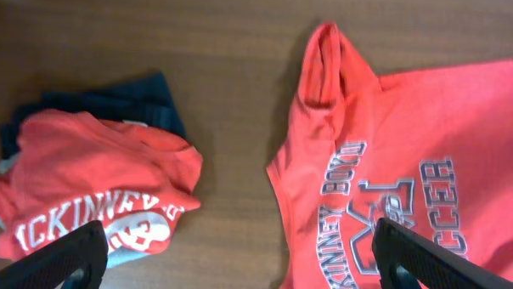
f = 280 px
**Question:** Would nudging the camera rightward bring the red shirt at (395, 152) closer to the middle of the view?
**Answer:** Yes.

**Question:** Suppose you trimmed away the left half of the picture. Would most of the dark garment at (136, 100) remain?
**Answer:** No.

